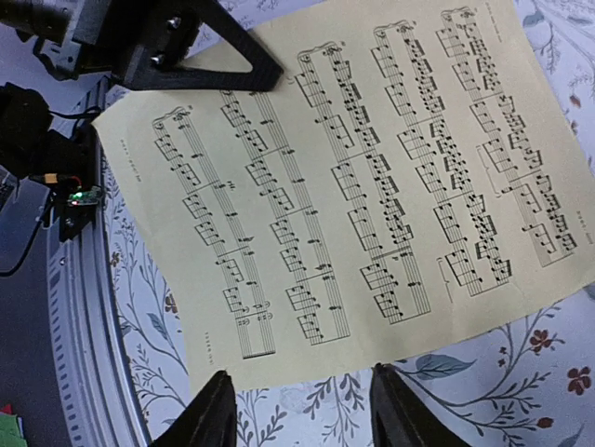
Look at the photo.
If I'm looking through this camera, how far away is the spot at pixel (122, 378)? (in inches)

That's 8.5 in.

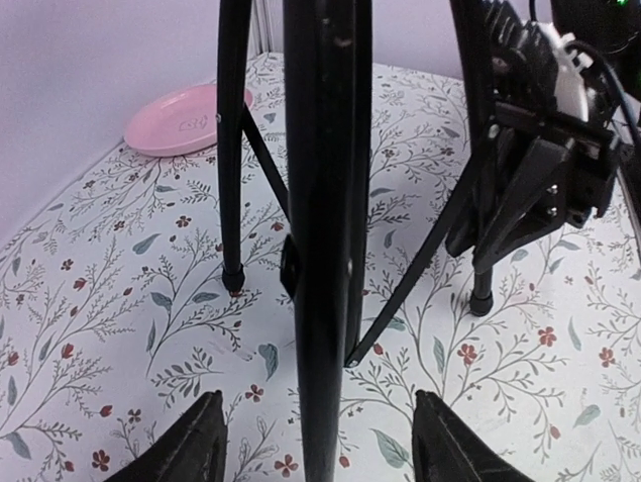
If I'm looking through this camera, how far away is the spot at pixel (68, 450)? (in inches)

That's 7.0 in.

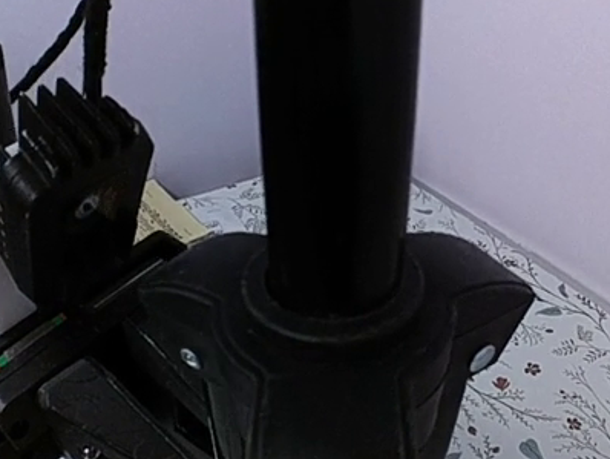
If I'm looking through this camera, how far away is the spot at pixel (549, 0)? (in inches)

That's 20.1 in.

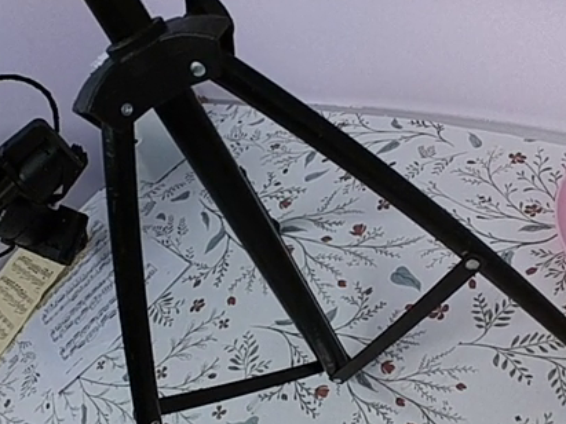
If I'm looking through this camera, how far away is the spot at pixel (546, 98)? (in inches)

That's 17.2 in.

